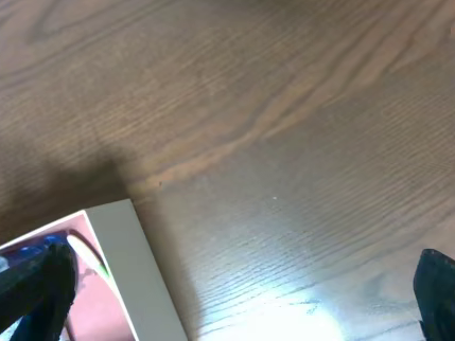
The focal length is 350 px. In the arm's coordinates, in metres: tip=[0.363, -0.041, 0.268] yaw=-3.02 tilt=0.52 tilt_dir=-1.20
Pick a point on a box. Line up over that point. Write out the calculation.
Box: at (109, 305)
Going straight down, the gripper lands at: (281, 200)
Offset right in the image ≈ -0.195 m
Offset up in the image ≈ -0.123 m
Image right, in the arm's axes = (cos(yaw), sin(yaw)) = (cos(-3.02), sin(-3.02)) = (-0.993, -0.121)
Image up, in the arm's axes = (-sin(yaw), cos(yaw)) = (0.121, -0.993)
Move = offset right × image right + offset up × image up = -0.195 × (-0.993, -0.121) + (-0.123) × (0.121, -0.993) = (0.179, 0.146) m
Target = tip + move = (0.363, -0.041) + (0.179, 0.146) = (0.542, 0.105) m
Distance to move = √(0.179² + 0.146²) = 0.231 m
Lined up already (within 0.02 m)? 0.231 ≥ 0.02, so no
